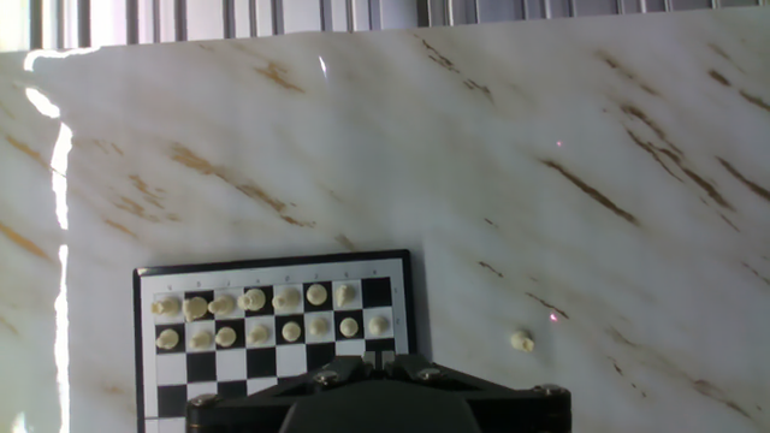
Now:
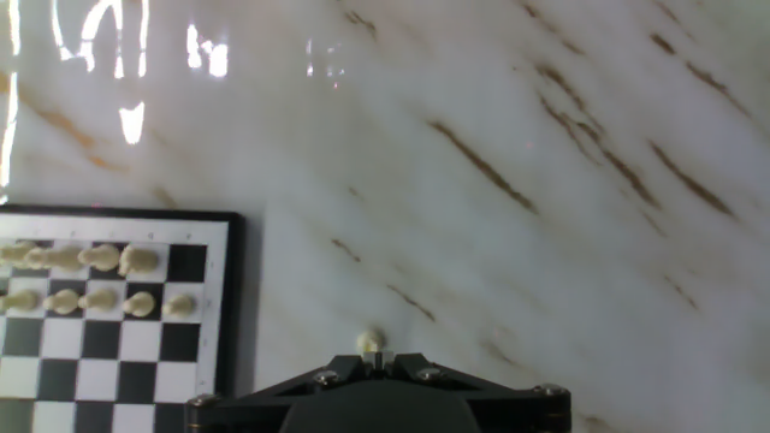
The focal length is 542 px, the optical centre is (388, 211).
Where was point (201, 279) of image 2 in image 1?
[389, 303]
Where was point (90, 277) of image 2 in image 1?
[305, 310]
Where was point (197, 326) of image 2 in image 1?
[392, 339]
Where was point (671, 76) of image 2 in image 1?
[730, 103]
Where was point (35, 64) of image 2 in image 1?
[230, 149]
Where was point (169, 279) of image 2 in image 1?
[365, 306]
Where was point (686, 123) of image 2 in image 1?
[745, 140]
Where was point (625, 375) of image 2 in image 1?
[721, 343]
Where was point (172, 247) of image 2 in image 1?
[363, 281]
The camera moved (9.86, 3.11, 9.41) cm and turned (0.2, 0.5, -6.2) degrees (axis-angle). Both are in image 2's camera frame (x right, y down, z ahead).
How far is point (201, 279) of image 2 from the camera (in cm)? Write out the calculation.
In image 1: (389, 303)
Lens distortion: small
Without the rotation = (389, 303) rotated by (-0.2, -0.5, 6.2) degrees = (374, 304)
Parallax in x = 374 − 201 = 173 px
Pixels from centre = 374 − 388 = -14 px
Depth = (focal length × move right − pixels from centre × move ahead) / parallax = (542 × 9.86 − (-14) × 9.41) / 173 = (5344.12 − (-131.74)) / 173 = 5475.86 / 173 = 31.7 cm
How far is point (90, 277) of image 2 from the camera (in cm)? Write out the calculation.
In image 1: (305, 310)
Lens distortion: small
Without the rotation = (305, 310) rotated by (-0.2, -0.5, 6.2) degrees = (290, 302)
Parallax in x = 290 − 90 = 200 px
Pixels from centre = 290 − 388 = -98 px
Depth = (focal length × move right − pixels from centre × move ahead) / parallax = (542 × 9.86 − (-98) × 9.41) / 200 = (5344.12 − (-922.18)) / 200 = 6266.3 / 200 = 31.3 cm
